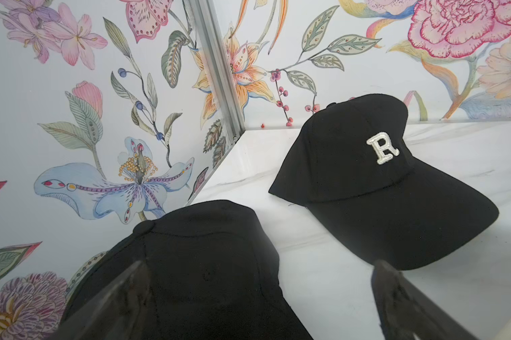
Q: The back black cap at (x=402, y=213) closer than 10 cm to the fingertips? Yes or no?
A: No.
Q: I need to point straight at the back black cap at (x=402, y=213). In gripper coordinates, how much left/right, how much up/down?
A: 14.1 cm to the right / 6.9 cm down.
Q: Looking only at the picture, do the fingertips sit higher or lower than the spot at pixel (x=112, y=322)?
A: Higher.
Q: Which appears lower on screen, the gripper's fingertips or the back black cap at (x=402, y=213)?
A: The gripper's fingertips.
